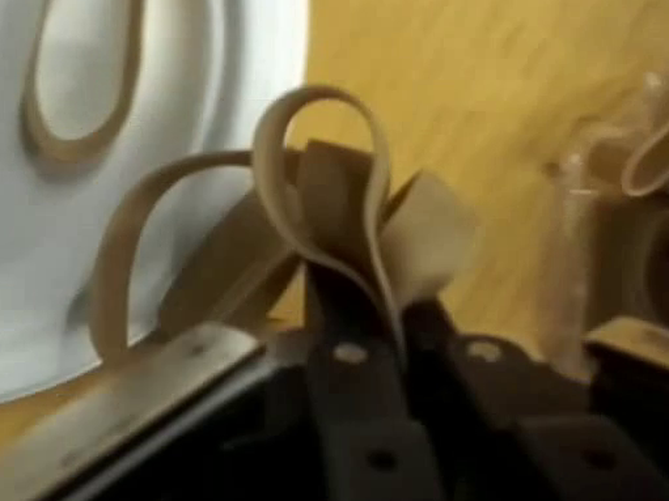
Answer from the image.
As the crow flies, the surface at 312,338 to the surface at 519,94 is 10.9 centimeters.
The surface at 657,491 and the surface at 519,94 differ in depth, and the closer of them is the surface at 657,491.
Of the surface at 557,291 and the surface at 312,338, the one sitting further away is the surface at 557,291.
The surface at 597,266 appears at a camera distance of 25.1 centimeters.
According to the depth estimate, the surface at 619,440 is 10.9 centimeters from the camera.
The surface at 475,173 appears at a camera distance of 23.6 centimeters.
